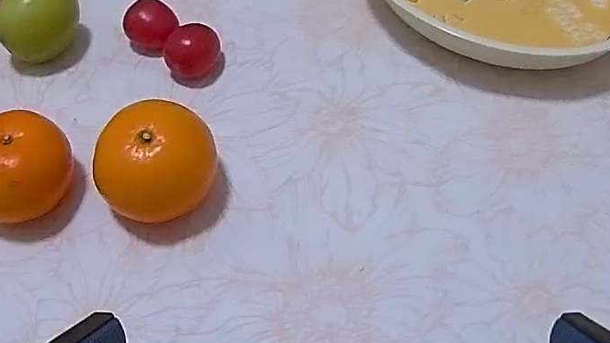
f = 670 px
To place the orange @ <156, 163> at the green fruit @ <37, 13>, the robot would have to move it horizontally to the left in the image.
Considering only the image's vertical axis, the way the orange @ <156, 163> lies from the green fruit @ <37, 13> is down.
